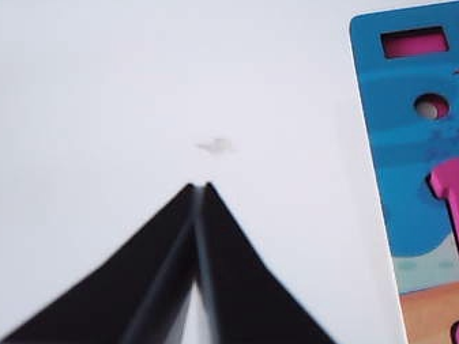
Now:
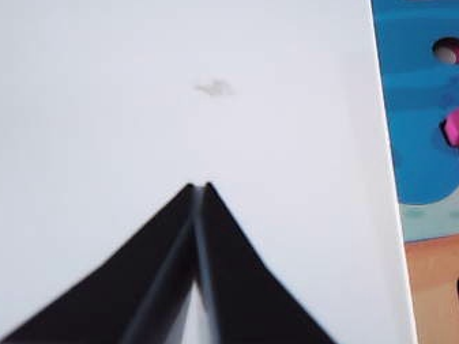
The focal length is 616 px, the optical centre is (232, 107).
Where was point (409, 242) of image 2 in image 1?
[403, 294]
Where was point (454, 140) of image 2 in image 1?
[439, 193]
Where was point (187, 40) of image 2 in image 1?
[187, 99]
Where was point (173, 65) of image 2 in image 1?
[176, 126]
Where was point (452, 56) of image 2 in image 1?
[433, 111]
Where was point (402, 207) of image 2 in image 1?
[394, 260]
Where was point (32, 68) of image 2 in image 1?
[42, 137]
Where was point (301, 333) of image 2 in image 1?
on the gripper
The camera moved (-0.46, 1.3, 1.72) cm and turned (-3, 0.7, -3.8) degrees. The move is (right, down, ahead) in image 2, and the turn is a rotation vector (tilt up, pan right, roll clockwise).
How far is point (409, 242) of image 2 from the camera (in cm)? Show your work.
Same point in image 1: (403, 294)
Lens distortion: small
Without the rotation = (403, 294) rotated by (3, -0.7, 3.8) degrees = (381, 269)
Parallax in x = 381 − 409 = -28 px
Pixels from centre = 381 − 232 = 149 px
Depth = (focal length × move right − pixels from centre × move ahead) ÷ parallax = (616 × (-0.46) − 149 × 1.72) ÷ (-28) = (-283.36 − 256.28) ÷ (-28) = -539.64 ÷ (-28) = 19.3 cm
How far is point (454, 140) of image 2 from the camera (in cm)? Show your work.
Same point in image 1: (439, 193)
Lens distortion: small
Without the rotation = (439, 193) rotated by (3, -0.7, 3.8) degrees = (424, 173)
Parallax in y = 173 − 140 = 33 px
Pixels from centre = 173 − 107 = 66 px
Depth = (focal length × move down − pixels from centre × move ahead) ÷ parallax = (616 × 1.3 − 66 × 1.72) ÷ 33 = (800.8 − 113.52) ÷ 33 = 687.28 ÷ 33 = 20.8 cm
